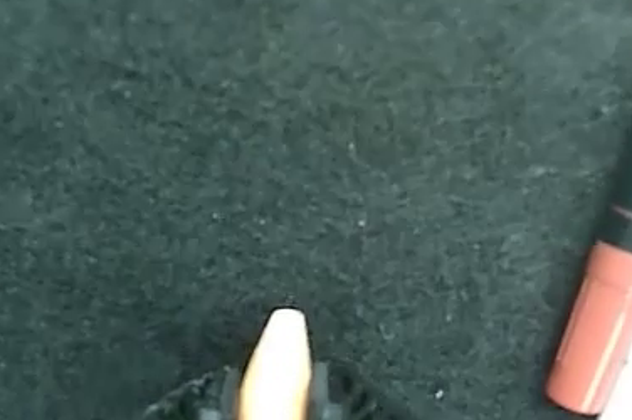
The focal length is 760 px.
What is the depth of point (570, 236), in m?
0.132
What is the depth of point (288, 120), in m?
0.127
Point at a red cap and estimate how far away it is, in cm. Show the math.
Position in the image: (619, 284)
Opposite edges: (567, 409), (629, 253)
Size in pixels = √((629 - 567)² + (409 - 253)²) = 168 px
Actual size ≈ 3.0 cm
Distance = focal length · actual size / size in pixels = 760 · 3.0 / 168 = 13.6 cm
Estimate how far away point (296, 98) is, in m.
0.126
